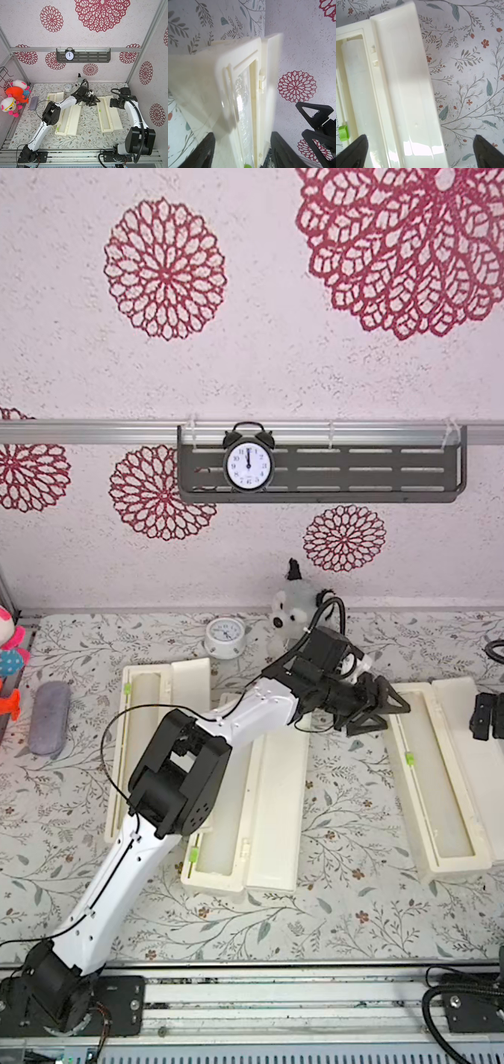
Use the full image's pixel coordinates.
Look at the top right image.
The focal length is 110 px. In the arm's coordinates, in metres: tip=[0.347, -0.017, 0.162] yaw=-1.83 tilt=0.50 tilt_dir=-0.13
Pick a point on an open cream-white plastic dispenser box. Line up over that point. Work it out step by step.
Open cream-white plastic dispenser box: pixel (404, 85)
Where the gripper would land: (424, 116)
Error right in the picture ≈ -0.033 m
Error up in the picture ≈ 0.044 m
Picture right, in the arm's axes = (cos(yaw), sin(yaw)) = (cos(-1.83), sin(-1.83)) = (-0.256, -0.967)
Picture up, in the arm's axes = (-sin(yaw), cos(yaw)) = (0.967, -0.256)
Move = error right × picture right + error up × picture up = -0.033 × (-0.256, -0.967) + 0.044 × (0.967, -0.256) = (0.051, 0.021) m
New position = tip + move = (0.347, -0.017) + (0.051, 0.021) = (0.398, 0.004) m
Length of the move = √(0.051² + 0.021²) = 0.055 m
Lined up already (within 0.02 m)? 0.055 ≥ 0.02, so no
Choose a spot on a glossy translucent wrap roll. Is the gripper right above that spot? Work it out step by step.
Glossy translucent wrap roll: pixel (356, 85)
Where the gripper would land: (424, 116)
Error right in the picture ≈ -0.121 m
Error up in the picture ≈ 0.043 m
Picture right, in the arm's axes = (cos(yaw), sin(yaw)) = (cos(-1.83), sin(-1.83)) = (-0.256, -0.967)
Picture up, in the arm's axes = (-sin(yaw), cos(yaw)) = (0.967, -0.256)
Move = error right × picture right + error up × picture up = -0.121 × (-0.256, -0.967) + 0.043 × (0.967, -0.256) = (0.073, 0.106) m
New position = tip + move = (0.347, -0.017) + (0.073, 0.106) = (0.420, 0.089) m
Length of the move = √(0.073² + 0.106²) = 0.129 m
Lined up (within 0.02 m)? 0.129 ≥ 0.02, so no
